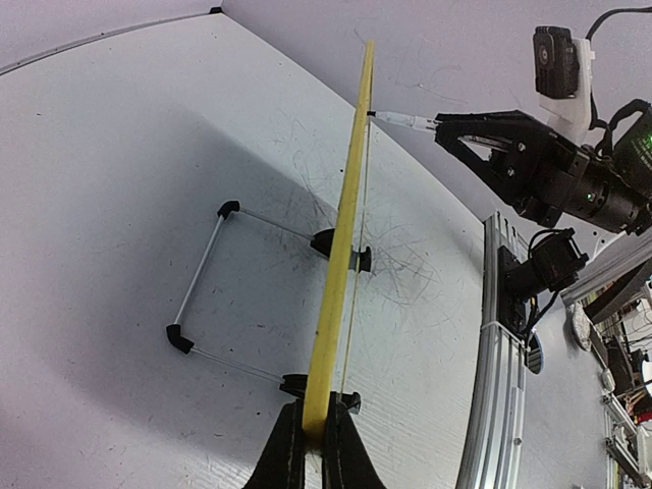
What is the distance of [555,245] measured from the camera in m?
0.451

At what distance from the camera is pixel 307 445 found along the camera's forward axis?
0.074 meters

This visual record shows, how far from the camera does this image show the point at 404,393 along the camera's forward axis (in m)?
0.331

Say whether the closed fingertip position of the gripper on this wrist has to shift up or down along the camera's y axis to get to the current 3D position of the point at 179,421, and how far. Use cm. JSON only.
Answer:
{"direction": "down", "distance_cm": 8.0}

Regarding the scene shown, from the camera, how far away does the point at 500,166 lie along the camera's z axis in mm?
239

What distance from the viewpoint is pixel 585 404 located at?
0.533 meters

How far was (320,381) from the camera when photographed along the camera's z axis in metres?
0.079

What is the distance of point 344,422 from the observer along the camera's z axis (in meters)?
0.077

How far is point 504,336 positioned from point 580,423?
0.329 m

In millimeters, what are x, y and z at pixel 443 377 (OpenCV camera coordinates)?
(151, 166, 373)

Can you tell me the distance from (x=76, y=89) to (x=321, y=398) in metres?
0.430

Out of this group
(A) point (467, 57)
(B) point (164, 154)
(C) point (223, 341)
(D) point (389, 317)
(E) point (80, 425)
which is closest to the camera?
(E) point (80, 425)

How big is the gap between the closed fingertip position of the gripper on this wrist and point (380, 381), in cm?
25.8

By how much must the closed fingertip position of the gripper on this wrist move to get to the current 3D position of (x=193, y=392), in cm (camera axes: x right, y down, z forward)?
(-9.3, 6.4, 13.8)

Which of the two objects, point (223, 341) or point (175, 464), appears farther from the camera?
point (223, 341)

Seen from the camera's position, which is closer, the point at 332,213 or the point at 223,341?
the point at 223,341

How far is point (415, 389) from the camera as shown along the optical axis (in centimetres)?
34.1

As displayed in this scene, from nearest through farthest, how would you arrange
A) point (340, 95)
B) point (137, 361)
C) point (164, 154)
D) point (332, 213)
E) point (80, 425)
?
point (80, 425) < point (137, 361) < point (164, 154) < point (332, 213) < point (340, 95)

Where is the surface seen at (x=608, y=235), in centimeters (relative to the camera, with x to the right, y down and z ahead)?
(43.3, -0.4, 39.0)

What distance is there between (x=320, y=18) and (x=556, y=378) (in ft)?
2.703

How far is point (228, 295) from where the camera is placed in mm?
293

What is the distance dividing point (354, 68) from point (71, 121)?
50.7cm

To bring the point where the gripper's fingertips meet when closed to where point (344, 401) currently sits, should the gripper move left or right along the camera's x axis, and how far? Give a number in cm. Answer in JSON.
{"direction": "right", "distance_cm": 2.4}

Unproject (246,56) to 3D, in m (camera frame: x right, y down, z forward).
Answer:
(-0.124, -0.316, 0.539)

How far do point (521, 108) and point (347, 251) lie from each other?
61.4 centimetres

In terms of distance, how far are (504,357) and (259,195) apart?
410 millimetres

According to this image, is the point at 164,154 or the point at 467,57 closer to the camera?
the point at 164,154
